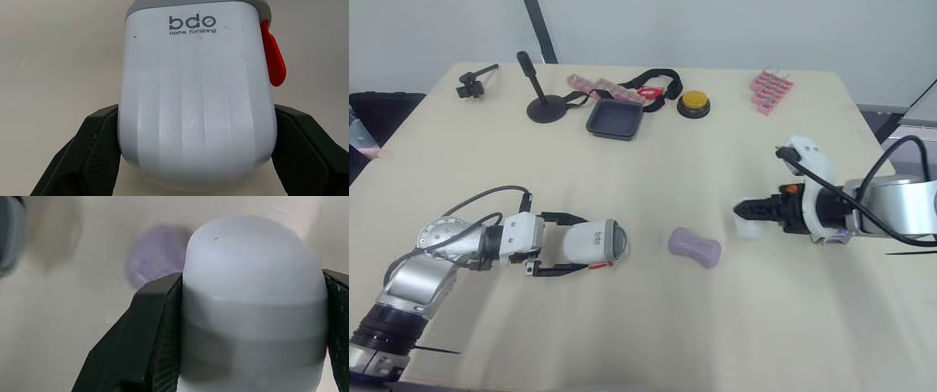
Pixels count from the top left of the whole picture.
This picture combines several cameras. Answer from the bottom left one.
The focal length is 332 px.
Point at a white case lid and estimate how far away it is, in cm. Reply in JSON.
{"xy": [252, 324], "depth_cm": 7.7}
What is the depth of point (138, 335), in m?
0.064
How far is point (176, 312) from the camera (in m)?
0.081
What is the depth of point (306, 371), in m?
0.082
